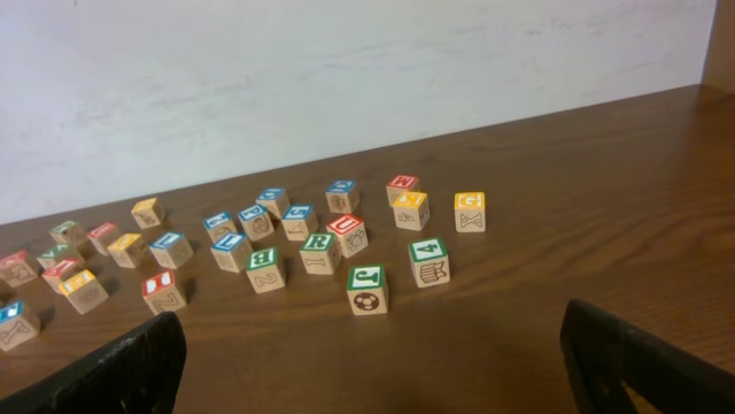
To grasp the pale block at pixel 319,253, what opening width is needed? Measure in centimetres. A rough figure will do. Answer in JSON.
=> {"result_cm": 4}
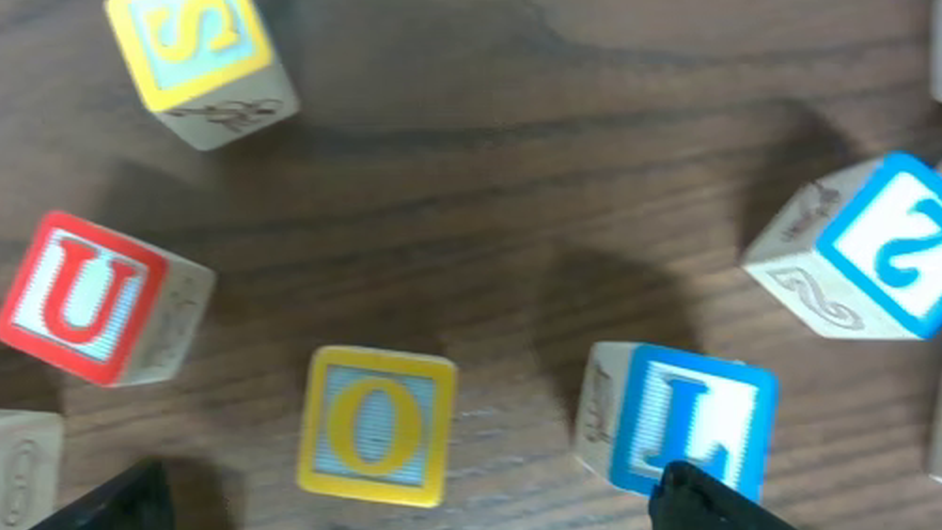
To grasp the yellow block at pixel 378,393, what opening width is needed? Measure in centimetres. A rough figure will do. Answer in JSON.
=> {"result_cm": 3}
